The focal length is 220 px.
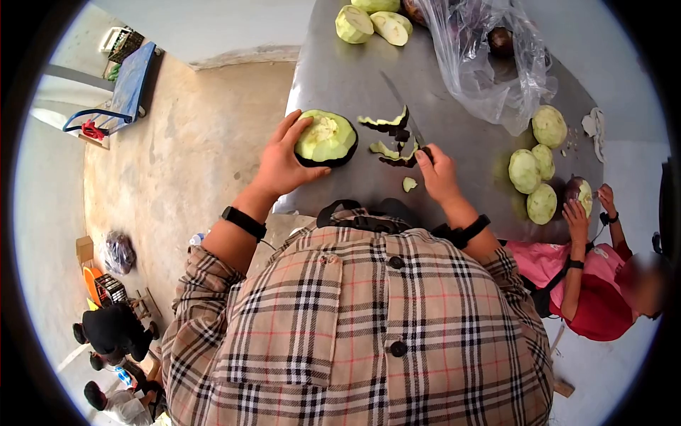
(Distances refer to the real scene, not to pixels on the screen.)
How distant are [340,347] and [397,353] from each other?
0.042 meters

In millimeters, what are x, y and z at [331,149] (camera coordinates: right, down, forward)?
(-22, -99, 334)

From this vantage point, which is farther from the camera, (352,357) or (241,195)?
(241,195)

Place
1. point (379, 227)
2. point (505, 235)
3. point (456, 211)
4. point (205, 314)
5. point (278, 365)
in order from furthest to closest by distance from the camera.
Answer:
point (505, 235), point (456, 211), point (379, 227), point (205, 314), point (278, 365)

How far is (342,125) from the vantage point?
336mm

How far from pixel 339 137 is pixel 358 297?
257 mm

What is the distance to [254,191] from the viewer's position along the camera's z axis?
302 mm

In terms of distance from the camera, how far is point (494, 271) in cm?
27.8

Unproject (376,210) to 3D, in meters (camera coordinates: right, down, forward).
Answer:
(0.063, -0.004, 0.438)

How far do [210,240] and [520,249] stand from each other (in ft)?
3.714

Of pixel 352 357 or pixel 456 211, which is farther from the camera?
pixel 456 211

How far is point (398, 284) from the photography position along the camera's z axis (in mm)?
163

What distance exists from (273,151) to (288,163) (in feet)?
0.094

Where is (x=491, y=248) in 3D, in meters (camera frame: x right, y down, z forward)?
(0.241, 0.058, 0.294)

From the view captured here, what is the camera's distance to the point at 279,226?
4.186ft

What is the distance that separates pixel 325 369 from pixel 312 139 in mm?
307

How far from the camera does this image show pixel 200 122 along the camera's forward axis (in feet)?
3.785

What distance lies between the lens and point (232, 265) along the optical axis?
27.8cm

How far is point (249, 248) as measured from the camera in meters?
0.308

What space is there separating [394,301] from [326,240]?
0.132 meters

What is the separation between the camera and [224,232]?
27.3cm

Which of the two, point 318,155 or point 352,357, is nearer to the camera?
point 352,357

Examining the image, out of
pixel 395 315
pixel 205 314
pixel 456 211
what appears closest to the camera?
pixel 395 315
